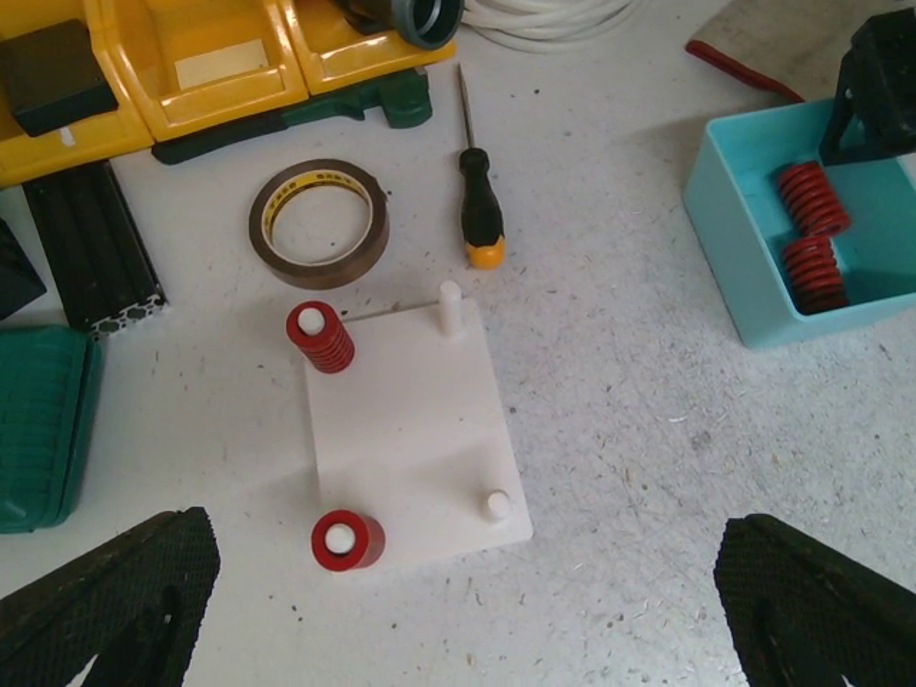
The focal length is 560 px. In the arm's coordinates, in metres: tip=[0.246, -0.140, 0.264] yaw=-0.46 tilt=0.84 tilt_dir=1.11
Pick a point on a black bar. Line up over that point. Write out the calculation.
Black bar: pixel (93, 244)
Going straight down, the gripper lands at: (479, 571)
Error right in the image: about -0.273 m
Error up in the image: about 0.218 m
Image right, in the arm's axes = (cos(yaw), sin(yaw)) = (cos(-0.46), sin(-0.46)) = (0.896, -0.444)
Image up, in the arm's axes = (-sin(yaw), cos(yaw)) = (0.444, 0.896)
Move = error right * image right + error up * image up = -0.273 * (0.896, -0.444) + 0.218 * (0.444, 0.896) = (-0.148, 0.317) m
New position = tip + move = (0.246, -0.140) + (-0.148, 0.317) = (0.098, 0.177) m
Length of the move = sqrt((-0.148)^2 + 0.317^2) = 0.350 m
Lined up before the move (within 0.02 m)? 0.350 >= 0.02, so no
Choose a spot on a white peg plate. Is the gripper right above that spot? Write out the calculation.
White peg plate: pixel (408, 430)
Going straight down, the gripper lands at: (479, 571)
Error right in the image: about -0.043 m
Error up in the image: about 0.082 m
Image right, in the arm's axes = (cos(yaw), sin(yaw)) = (cos(-0.46), sin(-0.46)) = (0.896, -0.444)
Image up, in the arm's axes = (-sin(yaw), cos(yaw)) = (0.444, 0.896)
Move = error right * image right + error up * image up = -0.043 * (0.896, -0.444) + 0.082 * (0.444, 0.896) = (-0.002, 0.093) m
New position = tip + move = (0.246, -0.140) + (-0.002, 0.093) = (0.244, -0.047) m
Length of the move = sqrt((-0.002)^2 + 0.093^2) = 0.093 m
Lined up (within 0.02 m)? 0.093 >= 0.02, so no
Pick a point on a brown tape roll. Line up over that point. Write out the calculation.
Brown tape roll: pixel (318, 222)
Going straight down, the gripper lands at: (479, 571)
Error right in the image: about -0.116 m
Error up in the image: about 0.244 m
Image right, in the arm's axes = (cos(yaw), sin(yaw)) = (cos(-0.46), sin(-0.46)) = (0.896, -0.444)
Image up, in the arm's axes = (-sin(yaw), cos(yaw)) = (0.444, 0.896)
Move = error right * image right + error up * image up = -0.116 * (0.896, -0.444) + 0.244 * (0.444, 0.896) = (0.004, 0.270) m
New position = tip + move = (0.246, -0.140) + (0.004, 0.270) = (0.250, 0.130) m
Length of the move = sqrt(0.004^2 + 0.270^2) = 0.270 m
Lined up before the move (within 0.02 m)? 0.270 >= 0.02, so no
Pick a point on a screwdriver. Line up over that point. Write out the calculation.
Screwdriver: pixel (480, 215)
Going straight down, the gripper lands at: (479, 571)
Error right in the image: about 0.004 m
Error up in the image: about 0.228 m
Image right, in the arm's axes = (cos(yaw), sin(yaw)) = (cos(-0.46), sin(-0.46)) = (0.896, -0.444)
Image up, in the arm's axes = (-sin(yaw), cos(yaw)) = (0.444, 0.896)
Move = error right * image right + error up * image up = 0.004 * (0.896, -0.444) + 0.228 * (0.444, 0.896) = (0.105, 0.203) m
New position = tip + move = (0.246, -0.140) + (0.105, 0.203) = (0.351, 0.063) m
Length of the move = sqrt(0.105^2 + 0.203^2) = 0.229 m
Lined up before the move (within 0.02 m)? 0.229 >= 0.02, so no
